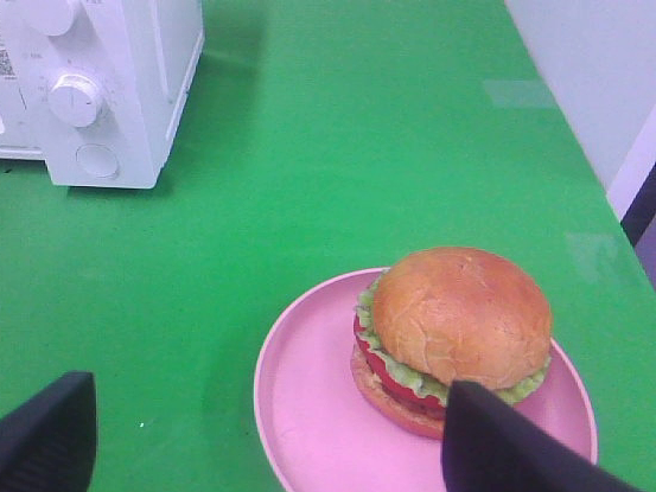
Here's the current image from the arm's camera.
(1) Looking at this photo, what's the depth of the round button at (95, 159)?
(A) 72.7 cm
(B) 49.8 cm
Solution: B
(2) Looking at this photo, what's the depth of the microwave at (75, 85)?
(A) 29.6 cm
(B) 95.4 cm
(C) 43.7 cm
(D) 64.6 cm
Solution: C
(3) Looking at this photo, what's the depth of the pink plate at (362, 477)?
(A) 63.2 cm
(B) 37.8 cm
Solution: B
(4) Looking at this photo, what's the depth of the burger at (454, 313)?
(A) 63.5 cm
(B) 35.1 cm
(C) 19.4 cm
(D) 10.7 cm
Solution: B
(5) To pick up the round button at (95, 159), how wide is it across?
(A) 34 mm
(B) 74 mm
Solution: A
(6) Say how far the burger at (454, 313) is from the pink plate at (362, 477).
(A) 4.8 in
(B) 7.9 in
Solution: A
